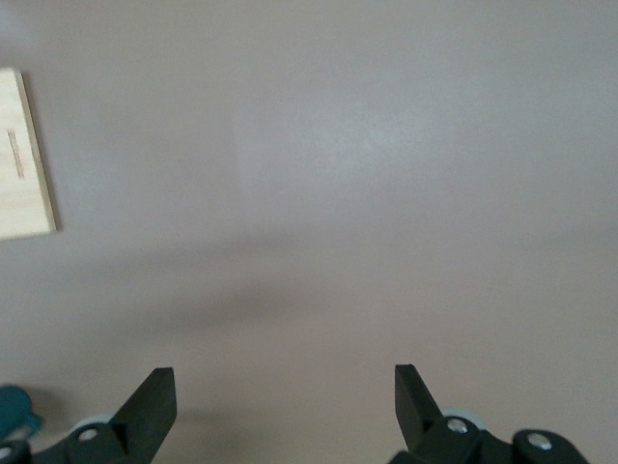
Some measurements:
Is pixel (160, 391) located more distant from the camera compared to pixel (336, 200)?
no
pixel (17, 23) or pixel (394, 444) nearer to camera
pixel (17, 23)
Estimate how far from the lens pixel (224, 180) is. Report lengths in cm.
approximately 57.2 centimeters
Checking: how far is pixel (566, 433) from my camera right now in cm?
approximately 64.8 centimeters
